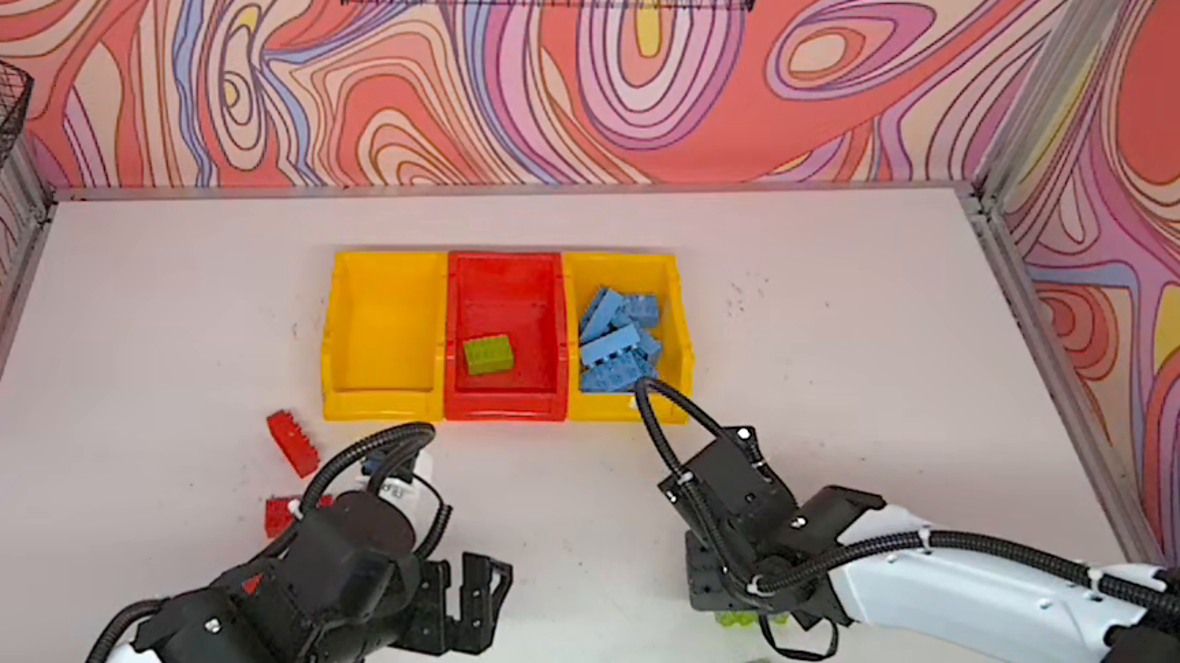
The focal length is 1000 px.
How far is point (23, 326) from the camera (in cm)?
112.3
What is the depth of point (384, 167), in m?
1.27
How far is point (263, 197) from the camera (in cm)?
129.4
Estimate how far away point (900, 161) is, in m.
1.28
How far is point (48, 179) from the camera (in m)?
1.26
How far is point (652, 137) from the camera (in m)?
1.24
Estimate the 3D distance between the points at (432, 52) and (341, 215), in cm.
24.9
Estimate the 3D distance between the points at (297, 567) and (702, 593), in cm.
37.3
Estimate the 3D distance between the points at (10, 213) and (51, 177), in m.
0.07
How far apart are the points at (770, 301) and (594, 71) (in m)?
0.33
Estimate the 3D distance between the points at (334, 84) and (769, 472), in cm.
66.4
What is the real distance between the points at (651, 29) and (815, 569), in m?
0.69
